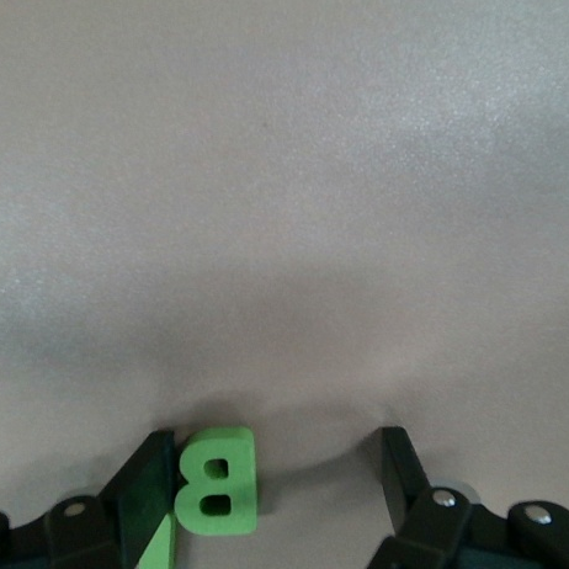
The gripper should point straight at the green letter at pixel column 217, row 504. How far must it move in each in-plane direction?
left by 1.8 cm / down by 1.0 cm
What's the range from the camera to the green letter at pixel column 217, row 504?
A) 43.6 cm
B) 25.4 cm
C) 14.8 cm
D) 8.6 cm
C
